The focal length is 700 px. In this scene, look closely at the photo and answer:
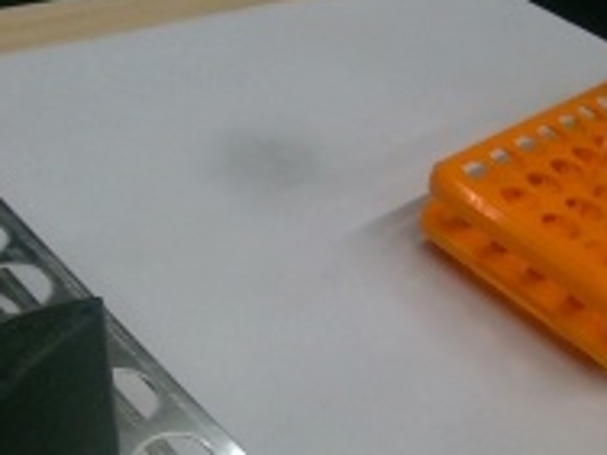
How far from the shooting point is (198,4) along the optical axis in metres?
0.58

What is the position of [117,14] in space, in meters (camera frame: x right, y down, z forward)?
(-0.133, -0.155, 0.541)

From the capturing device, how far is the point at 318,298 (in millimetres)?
307

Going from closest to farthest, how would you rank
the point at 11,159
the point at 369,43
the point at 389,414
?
the point at 389,414, the point at 11,159, the point at 369,43

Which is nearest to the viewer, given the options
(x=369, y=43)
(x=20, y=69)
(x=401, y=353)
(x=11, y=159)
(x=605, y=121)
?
(x=401, y=353)

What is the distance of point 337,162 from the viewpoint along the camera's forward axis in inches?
15.44

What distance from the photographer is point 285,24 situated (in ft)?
1.72

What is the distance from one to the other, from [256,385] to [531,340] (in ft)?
0.41

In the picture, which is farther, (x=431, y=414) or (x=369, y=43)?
(x=369, y=43)

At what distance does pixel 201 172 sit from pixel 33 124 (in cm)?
8.9

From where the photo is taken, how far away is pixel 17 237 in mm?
206

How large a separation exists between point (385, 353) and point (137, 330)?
0.10 meters

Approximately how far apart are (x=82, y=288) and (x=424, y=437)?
5.39 inches

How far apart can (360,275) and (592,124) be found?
16.2 cm

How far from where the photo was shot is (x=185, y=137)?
0.39m

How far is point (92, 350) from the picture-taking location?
0.08 m

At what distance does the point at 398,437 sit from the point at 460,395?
0.04 m

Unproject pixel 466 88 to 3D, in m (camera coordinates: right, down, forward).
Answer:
(0.116, -0.098, 0.489)

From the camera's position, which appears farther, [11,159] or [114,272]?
[11,159]

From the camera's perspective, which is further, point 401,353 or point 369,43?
point 369,43

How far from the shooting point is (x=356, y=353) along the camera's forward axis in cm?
28.6

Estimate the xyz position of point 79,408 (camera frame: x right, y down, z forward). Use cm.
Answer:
(-2.4, 2.0, 7.8)

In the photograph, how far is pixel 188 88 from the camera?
1.409ft
